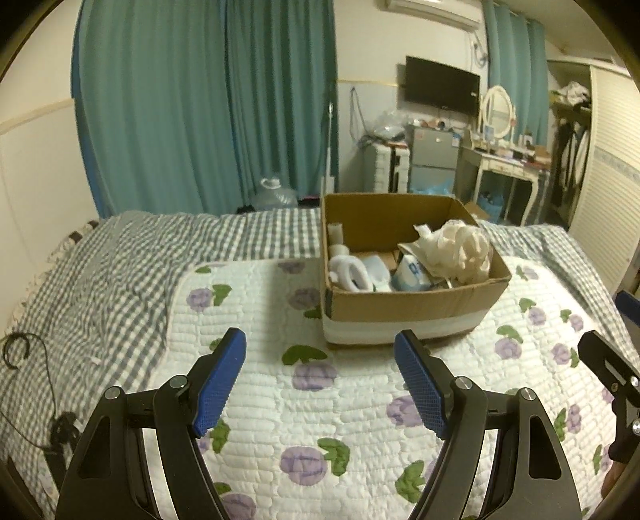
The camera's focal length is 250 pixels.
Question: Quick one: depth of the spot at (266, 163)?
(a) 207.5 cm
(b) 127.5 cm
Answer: (a)

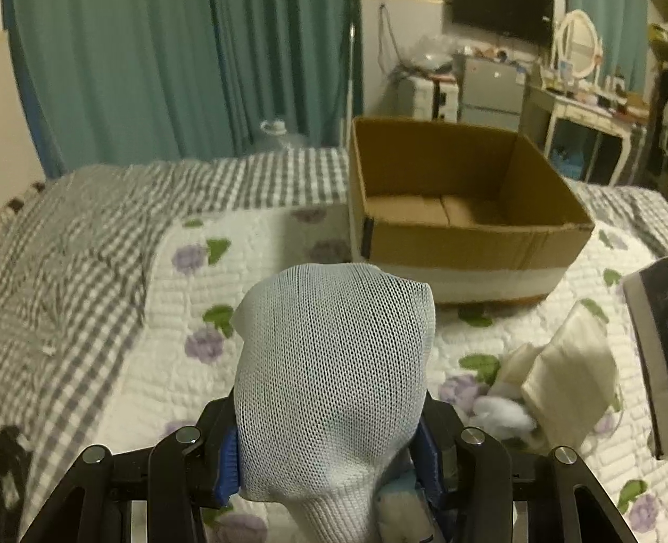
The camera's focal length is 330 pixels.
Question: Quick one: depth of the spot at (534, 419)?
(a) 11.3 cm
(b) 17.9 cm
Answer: (b)

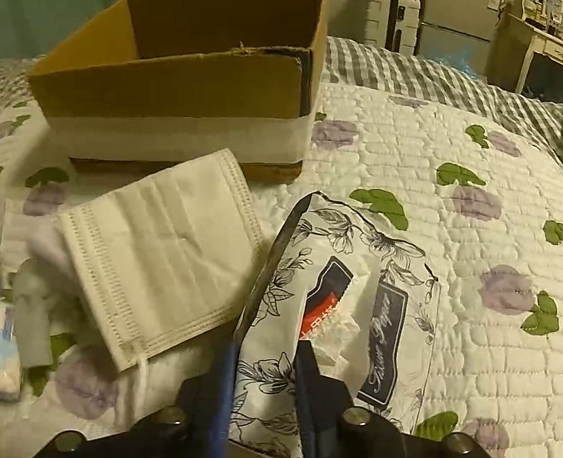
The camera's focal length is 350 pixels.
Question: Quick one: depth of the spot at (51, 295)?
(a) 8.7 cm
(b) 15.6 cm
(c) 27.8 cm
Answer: (b)

